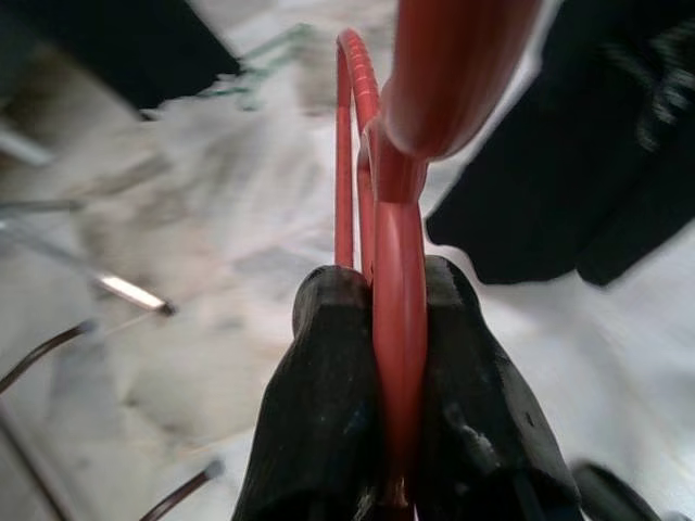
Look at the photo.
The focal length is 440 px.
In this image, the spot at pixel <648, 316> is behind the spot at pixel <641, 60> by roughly 357 millimetres.
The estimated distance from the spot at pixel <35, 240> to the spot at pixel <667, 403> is 1079 millimetres.
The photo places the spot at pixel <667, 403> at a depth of 657 millimetres.
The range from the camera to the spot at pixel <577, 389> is 694 millimetres.
